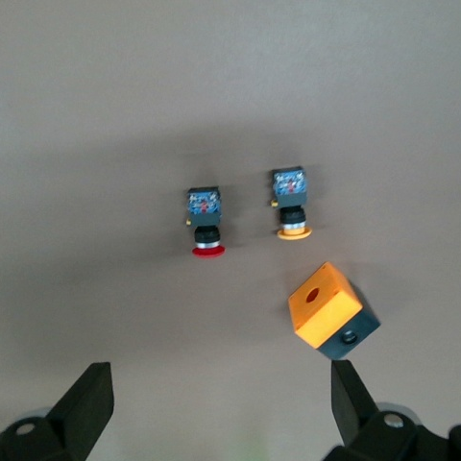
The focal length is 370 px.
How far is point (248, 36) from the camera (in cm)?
37.2
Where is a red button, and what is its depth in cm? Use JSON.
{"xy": [206, 223], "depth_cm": 41.1}
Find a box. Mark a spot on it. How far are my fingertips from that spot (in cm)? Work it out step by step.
Where the fingertips would meet: pixel (221, 367), depth: about 16.4 cm
Box: pixel (325, 305), depth: about 39.6 cm
Ahead = object depth - fingertip depth = 39.6 - 16.4 = 23.2 cm
Right of the fingertips: about 9.5 cm
Down from the fingertips: about 1.9 cm
Total distance = sqrt(ahead^2 + right^2 + down^2) = sqrt(23.2^2 + 9.5^2 + 1.9^2) = 25.1 cm
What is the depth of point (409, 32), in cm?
37.1
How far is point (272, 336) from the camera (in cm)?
49.6
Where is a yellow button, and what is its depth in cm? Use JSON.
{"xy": [292, 206], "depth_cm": 41.4}
